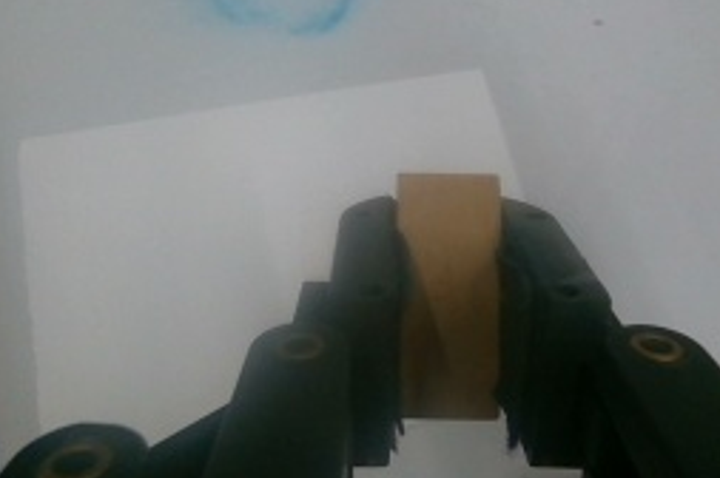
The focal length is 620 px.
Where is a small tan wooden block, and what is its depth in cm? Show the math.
Location: (448, 203)
Opposite edges: (449, 174), (449, 416)
Size in pixels = 416 - 174 = 242 px
Physical size: about 3.7 cm
Distance from the camera = focal length * physical size / size in pixels = 620 * 3.7 / 242 = 9.5 cm
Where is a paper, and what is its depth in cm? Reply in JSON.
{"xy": [186, 206], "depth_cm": 18.0}
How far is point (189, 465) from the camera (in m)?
0.066
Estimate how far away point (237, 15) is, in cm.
20.3
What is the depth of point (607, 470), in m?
0.071
